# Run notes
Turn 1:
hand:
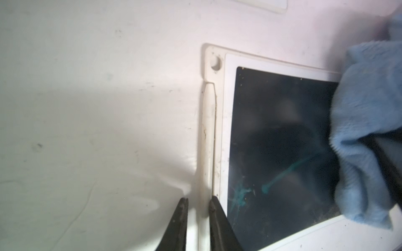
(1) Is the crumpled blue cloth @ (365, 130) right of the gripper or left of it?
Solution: Right.
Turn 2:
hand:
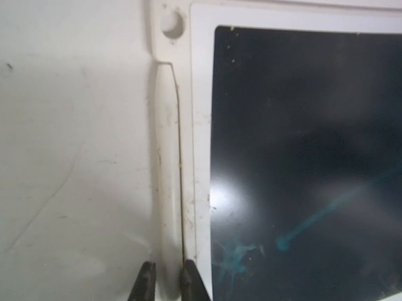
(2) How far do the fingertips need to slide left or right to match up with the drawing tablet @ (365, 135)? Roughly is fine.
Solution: 9 centimetres to the right.
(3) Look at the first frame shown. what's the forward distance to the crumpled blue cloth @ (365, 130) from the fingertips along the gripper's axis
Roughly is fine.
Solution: 4 centimetres.
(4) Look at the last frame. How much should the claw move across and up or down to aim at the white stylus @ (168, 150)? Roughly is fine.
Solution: 0 centimetres to the left, 4 centimetres up.
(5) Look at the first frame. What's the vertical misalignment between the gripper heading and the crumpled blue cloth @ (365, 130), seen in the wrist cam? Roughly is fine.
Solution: 3 centimetres up.
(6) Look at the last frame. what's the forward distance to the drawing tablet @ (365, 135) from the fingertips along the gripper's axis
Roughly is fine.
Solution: 4 centimetres.
